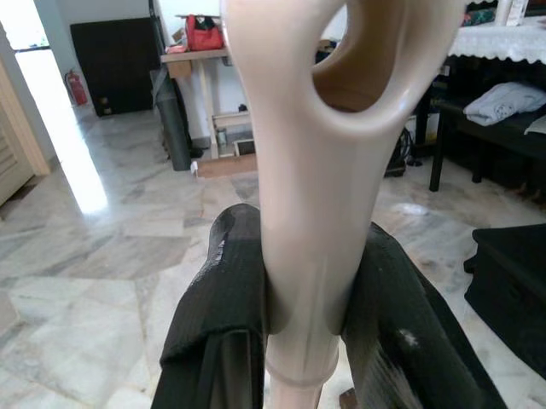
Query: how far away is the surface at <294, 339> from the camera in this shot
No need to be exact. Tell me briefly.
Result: Estimated at 3 inches.
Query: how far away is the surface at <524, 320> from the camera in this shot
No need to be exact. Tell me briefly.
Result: Estimated at 34 inches.
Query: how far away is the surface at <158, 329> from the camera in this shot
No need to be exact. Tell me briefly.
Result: Estimated at 43 inches.
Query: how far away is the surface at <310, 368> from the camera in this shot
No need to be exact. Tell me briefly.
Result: Estimated at 4 inches.
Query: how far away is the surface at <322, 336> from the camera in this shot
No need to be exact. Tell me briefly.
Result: Estimated at 3 inches.
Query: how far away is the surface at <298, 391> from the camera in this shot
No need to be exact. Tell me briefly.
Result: Estimated at 4 inches.
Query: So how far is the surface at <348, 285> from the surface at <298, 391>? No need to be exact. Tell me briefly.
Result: 2 inches or so.
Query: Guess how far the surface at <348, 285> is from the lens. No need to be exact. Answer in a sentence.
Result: Its depth is about 3 inches.
